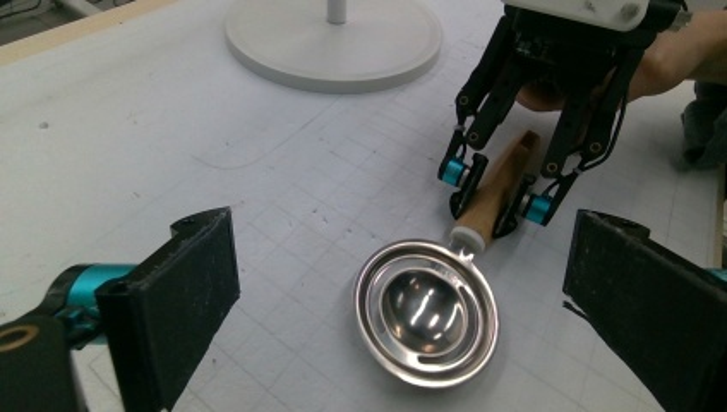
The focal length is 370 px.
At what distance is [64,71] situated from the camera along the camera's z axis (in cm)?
29.6

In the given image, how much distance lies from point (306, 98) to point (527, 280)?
208 millimetres

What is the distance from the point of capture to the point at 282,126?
0.275 metres

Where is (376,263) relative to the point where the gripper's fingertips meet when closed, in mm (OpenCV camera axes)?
(-3, 23, 85)

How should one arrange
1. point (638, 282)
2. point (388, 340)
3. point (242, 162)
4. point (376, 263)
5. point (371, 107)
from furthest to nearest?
point (371, 107)
point (242, 162)
point (376, 263)
point (388, 340)
point (638, 282)

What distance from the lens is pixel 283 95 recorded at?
29.8 centimetres

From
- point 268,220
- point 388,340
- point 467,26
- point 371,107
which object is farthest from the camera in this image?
point 467,26

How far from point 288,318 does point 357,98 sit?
18.8cm

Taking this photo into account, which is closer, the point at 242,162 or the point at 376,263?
the point at 376,263

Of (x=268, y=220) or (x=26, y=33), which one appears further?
(x=26, y=33)

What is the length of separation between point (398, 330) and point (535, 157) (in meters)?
0.172

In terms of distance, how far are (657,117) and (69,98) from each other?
1.570ft

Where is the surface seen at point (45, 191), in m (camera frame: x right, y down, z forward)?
(-0.192, -0.008, 0.222)

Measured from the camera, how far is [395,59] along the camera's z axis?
0.327 metres

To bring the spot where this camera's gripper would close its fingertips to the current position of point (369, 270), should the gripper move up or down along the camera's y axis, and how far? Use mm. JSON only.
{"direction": "down", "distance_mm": 27}

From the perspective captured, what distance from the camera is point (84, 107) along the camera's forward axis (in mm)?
271

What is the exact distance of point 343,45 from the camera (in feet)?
1.092

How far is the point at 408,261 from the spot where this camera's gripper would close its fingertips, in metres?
0.093

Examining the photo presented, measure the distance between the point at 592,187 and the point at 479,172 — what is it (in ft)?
0.329

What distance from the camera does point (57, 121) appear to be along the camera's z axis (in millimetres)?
261

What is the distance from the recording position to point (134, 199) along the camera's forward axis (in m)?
0.224

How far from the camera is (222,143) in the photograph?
259 millimetres

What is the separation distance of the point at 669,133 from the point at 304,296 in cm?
32.8

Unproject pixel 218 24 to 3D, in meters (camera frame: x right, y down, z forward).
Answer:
(-0.141, -0.176, 0.360)

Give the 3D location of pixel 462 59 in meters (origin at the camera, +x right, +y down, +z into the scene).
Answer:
(0.094, -0.140, 0.356)

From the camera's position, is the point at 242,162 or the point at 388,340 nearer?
the point at 388,340

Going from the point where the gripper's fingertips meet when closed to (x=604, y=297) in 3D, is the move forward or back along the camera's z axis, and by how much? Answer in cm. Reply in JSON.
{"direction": "back", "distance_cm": 3.3}
